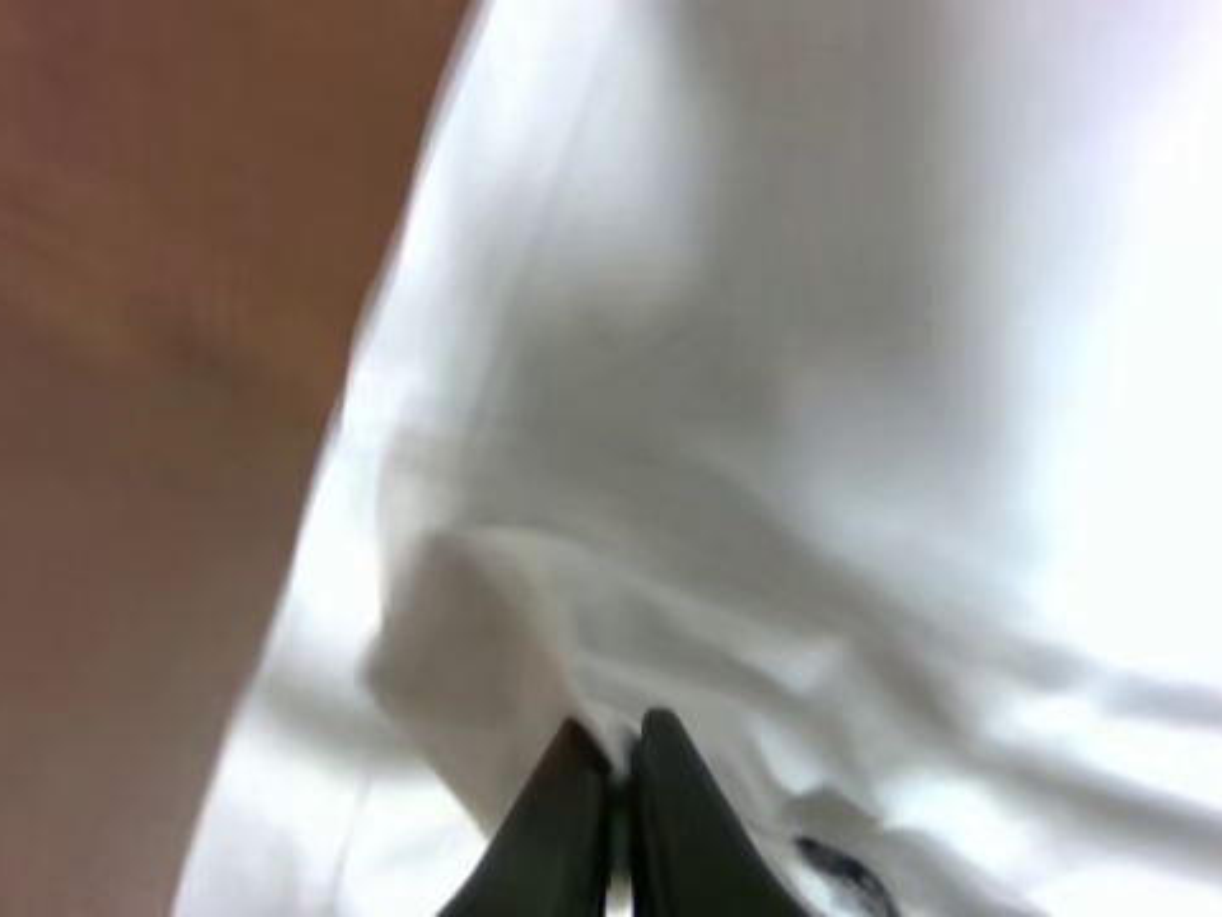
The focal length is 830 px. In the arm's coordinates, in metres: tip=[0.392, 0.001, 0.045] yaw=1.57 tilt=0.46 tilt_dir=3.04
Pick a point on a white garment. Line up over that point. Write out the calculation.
White garment: pixel (871, 447)
Going straight down, the gripper lands at: (585, 642)
Error right in the picture ≈ 0.053 m
Error up in the picture ≈ 0.037 m
Picture right, in the arm's axes = (cos(yaw), sin(yaw)) = (cos(1.57), sin(1.57)) = (0.001, 1.000)
Picture up, in the arm's axes = (-sin(yaw), cos(yaw)) = (-1.000, 0.001)
Move = error right × picture right + error up × picture up = 0.053 × (0.001, 1.000) + 0.037 × (-1.000, 0.001) = (-0.037, 0.053) m
Goal = tip + move = (0.392, 0.001) + (-0.037, 0.053) = (0.355, 0.054) m
Distance to move = √((-0.037)² + 0.053²) = 0.065 m
Lined up before moving (within 0.02 m)? 0.065 ≥ 0.02, so no
